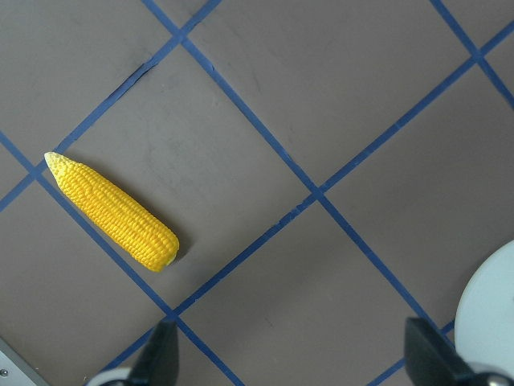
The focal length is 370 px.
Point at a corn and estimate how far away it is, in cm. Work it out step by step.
Position in the image: (116, 213)
Edges: (44, 154), (172, 260)
Size in pixels = √((172 − 44)² + (260 − 154)²) = 166 px
Real size ≈ 18.5 cm
Depth = focal length × real size / size in pixels = 370 × 18.5 / 166 = 41.2 cm
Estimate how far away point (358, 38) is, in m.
0.416
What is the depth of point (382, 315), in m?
0.464
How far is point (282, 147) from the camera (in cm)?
43.5
